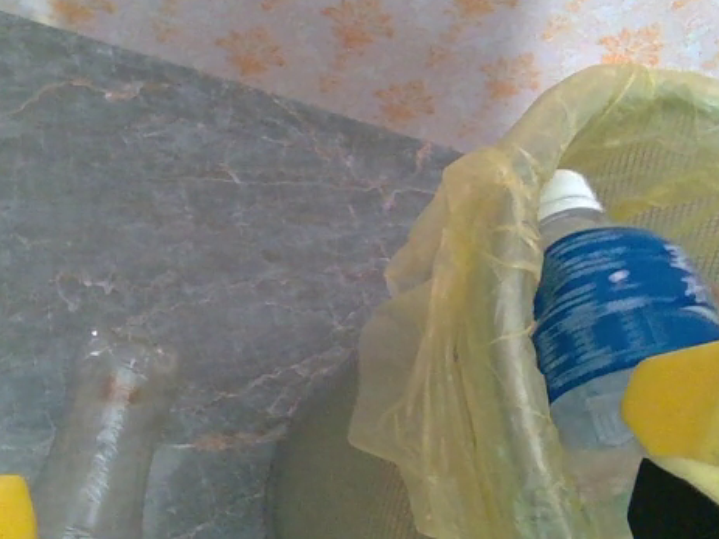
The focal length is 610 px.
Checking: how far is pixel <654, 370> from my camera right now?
Around 14.2 cm.
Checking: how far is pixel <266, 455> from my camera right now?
Around 39.5 cm.
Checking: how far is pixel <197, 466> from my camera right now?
Around 37.2 cm.
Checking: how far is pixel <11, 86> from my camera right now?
Around 43.3 cm.
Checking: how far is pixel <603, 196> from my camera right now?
Around 29.5 cm.
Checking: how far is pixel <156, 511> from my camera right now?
Around 35.1 cm.
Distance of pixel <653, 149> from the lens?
26.2 cm.
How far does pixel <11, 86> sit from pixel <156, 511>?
That's roughly 32.1 cm.
